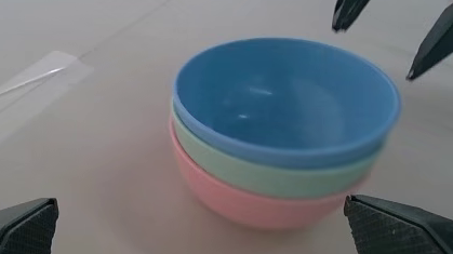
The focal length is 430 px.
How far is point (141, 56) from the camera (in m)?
0.43
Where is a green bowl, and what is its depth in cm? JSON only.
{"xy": [270, 173], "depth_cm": 21.4}
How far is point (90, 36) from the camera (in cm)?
46.0
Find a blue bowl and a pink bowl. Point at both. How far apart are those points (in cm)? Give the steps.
Blue bowl: pixel (281, 102), depth ≈ 30.4 cm
Pink bowl: pixel (248, 203), depth ≈ 23.1 cm
Difference in the image plane ≈ 7.7 cm
Depth difference = 30.4 - 23.1 = 7.3 cm
Distance = √(difference in the image plane² + depth difference²) = √(7.7² + 7.3²) = 10.6 cm
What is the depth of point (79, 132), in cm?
34.6
